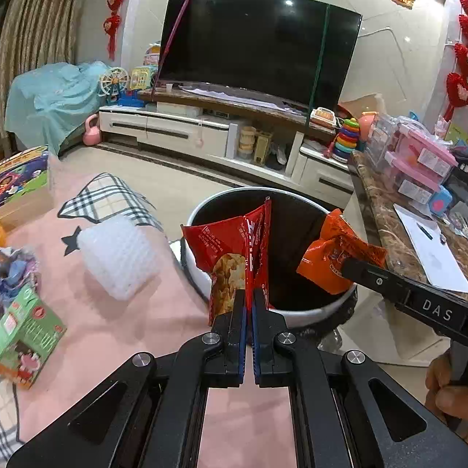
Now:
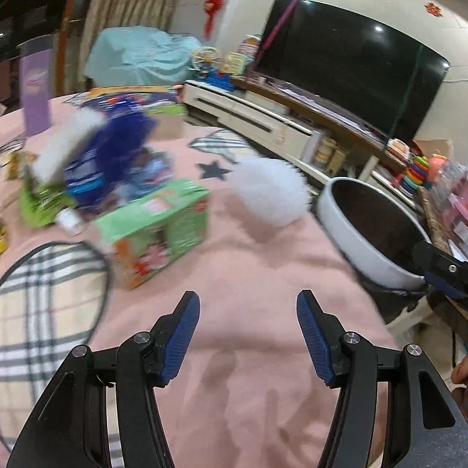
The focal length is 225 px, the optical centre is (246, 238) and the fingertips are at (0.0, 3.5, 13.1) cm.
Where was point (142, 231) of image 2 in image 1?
[6, 352]
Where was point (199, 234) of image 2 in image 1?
[56, 330]
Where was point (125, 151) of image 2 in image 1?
out of view
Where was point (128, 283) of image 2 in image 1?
[22, 386]
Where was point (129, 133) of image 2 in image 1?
out of view
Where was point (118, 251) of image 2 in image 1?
out of view
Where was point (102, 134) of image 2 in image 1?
out of view
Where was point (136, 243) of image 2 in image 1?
[8, 361]
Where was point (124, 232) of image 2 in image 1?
out of view
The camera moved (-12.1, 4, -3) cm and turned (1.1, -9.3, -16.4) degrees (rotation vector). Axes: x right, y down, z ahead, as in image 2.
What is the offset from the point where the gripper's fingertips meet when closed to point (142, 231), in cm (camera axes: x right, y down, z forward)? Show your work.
Match in image 1: (6, 352)
Lens distortion: too large to triangulate
Depth by eye: about 13.3 cm
Right of the camera: about -6.6 cm
Down from the camera: about -0.5 cm
From the fingertips = (right, down, depth) - fingertips = (-6.6, -0.5, 13.3) - (0.0, 3.5, 13.1) = (-6.6, -4.0, 0.2) cm
Would the fingertips close on that exact spot? no
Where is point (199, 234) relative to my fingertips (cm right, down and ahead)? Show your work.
Match in image 1: (56, 330)
Lens distortion: too large to triangulate
Depth by eye: about 18.5 cm
Right of the camera = (x - centre x) * depth / focal length = (199 - 246) * 18.5 / 225 = -3.9 cm
Down from the camera = (y - centre y) * depth / focal length = (234 - 238) * 18.5 / 225 = -0.3 cm
From the fingertips = (right, down, depth) - fingertips = (-3.9, -0.3, 18.5) - (0.0, 3.5, 13.1) = (-3.9, -3.8, 5.4) cm
Would the fingertips close on that exact spot? no
